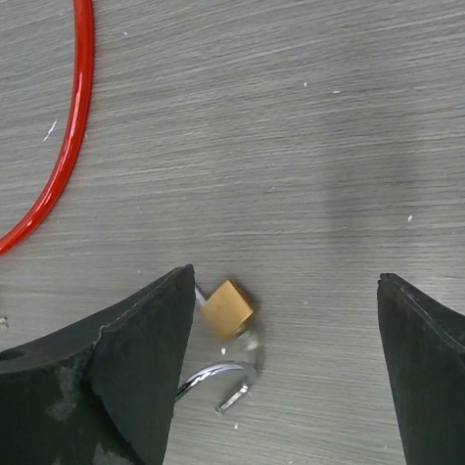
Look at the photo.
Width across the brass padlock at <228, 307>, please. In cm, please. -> I'd put it at 3.6 cm.
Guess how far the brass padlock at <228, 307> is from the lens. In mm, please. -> About 307 mm.
